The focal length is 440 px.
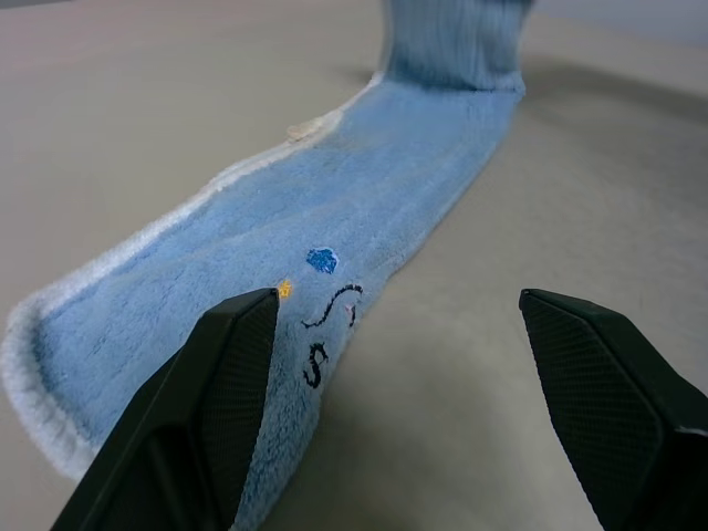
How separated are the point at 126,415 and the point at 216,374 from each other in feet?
0.04

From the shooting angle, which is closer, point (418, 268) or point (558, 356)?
point (558, 356)

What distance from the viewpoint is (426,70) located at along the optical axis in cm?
30.7

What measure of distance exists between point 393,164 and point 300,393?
146 millimetres

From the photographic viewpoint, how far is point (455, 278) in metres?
0.19

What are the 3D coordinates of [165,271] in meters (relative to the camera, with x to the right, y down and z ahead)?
(-0.068, 0.001, 0.157)

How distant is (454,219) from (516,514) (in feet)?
0.45

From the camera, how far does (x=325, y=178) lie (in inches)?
8.63

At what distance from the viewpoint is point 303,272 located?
0.525 ft

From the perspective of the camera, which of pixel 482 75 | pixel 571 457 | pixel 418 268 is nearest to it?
pixel 571 457

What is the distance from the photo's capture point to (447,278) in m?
0.19

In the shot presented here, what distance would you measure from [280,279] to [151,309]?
44 mm

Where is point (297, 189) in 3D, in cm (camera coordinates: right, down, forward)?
(-2.7, -3.7, 20.9)

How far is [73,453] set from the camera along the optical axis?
0.349 feet

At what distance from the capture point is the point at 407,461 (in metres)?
0.13

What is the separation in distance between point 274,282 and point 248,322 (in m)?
0.07

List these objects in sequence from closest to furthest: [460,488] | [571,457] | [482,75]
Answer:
[571,457]
[460,488]
[482,75]

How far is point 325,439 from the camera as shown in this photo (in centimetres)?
13.1

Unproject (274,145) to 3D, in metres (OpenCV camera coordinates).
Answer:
(-0.047, -0.073, 0.258)

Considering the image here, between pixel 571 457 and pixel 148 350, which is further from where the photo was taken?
pixel 148 350

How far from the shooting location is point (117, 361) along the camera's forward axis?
12.9 cm

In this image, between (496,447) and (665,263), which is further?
(665,263)

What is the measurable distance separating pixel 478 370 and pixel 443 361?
1.3 centimetres
